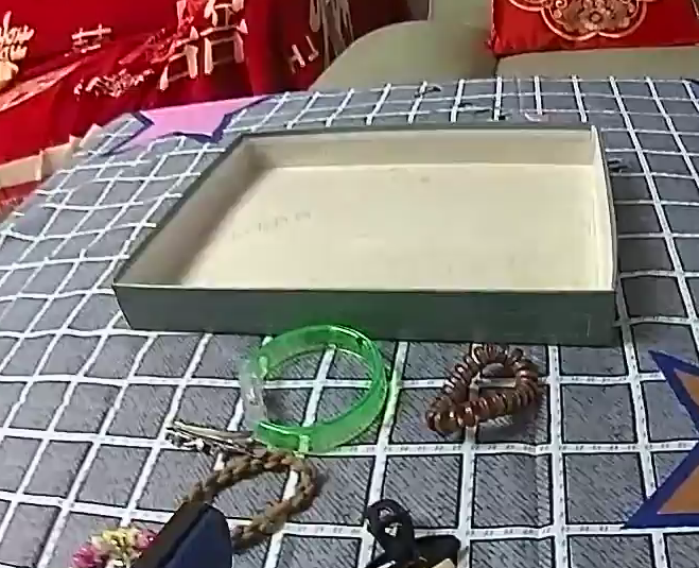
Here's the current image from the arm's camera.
The actual distance between the spot at pixel [453, 193] and the spot at pixel [304, 167] is close to 13.8 centimetres.
The z-distance from the camera to the spot at pixel [41, 88] is 134.5 centimetres.
Of the spot at pixel [60, 566] and the spot at pixel [137, 351], the one in front from the camera's view is the spot at pixel [60, 566].
